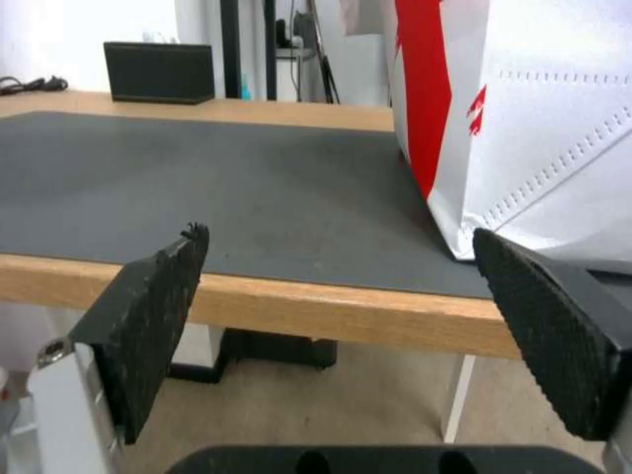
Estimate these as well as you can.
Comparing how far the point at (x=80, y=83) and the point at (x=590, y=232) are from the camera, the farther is the point at (x=80, y=83).
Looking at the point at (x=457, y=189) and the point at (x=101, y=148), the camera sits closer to the point at (x=457, y=189).
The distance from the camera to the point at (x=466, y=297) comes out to 22.1 centimetres.
